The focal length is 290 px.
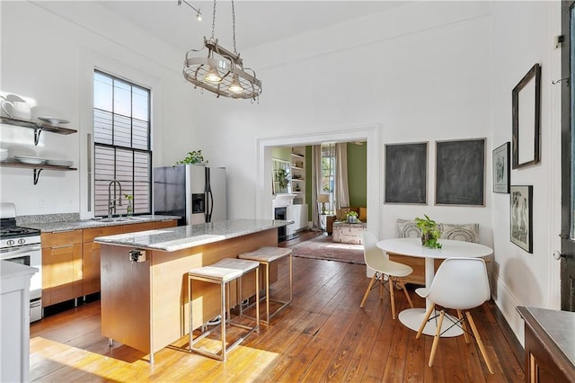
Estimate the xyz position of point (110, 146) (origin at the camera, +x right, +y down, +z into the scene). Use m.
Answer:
(-2.70, -0.69, 4.39)

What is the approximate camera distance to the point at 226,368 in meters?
2.10

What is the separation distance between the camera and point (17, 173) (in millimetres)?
3287

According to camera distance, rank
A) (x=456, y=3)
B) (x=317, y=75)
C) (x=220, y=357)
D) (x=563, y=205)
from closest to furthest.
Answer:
1. (x=563, y=205)
2. (x=220, y=357)
3. (x=456, y=3)
4. (x=317, y=75)

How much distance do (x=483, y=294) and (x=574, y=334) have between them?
1.32m

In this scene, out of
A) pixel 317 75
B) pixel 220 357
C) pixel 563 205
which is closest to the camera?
pixel 563 205

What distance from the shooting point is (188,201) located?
184 inches

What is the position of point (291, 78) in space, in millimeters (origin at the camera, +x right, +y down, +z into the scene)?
(73, -2034, 5191)

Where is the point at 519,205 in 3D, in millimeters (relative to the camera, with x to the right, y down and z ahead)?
(2043, 122, 2531)

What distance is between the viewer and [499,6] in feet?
11.2

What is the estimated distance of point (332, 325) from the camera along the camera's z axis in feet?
9.04

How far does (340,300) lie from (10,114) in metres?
4.25

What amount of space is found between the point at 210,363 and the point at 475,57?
471 cm

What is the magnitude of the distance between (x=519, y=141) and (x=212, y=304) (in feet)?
10.4

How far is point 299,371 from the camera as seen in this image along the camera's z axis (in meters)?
2.05

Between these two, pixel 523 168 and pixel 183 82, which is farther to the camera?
pixel 183 82

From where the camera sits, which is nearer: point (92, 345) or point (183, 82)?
point (92, 345)

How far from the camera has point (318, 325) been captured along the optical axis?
2.78 meters

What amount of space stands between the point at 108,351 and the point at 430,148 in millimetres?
4371

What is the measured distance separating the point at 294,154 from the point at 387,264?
632 cm

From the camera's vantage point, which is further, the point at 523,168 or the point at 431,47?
the point at 431,47

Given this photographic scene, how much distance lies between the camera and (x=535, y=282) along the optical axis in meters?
2.15

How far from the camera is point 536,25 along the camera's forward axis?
85.6 inches
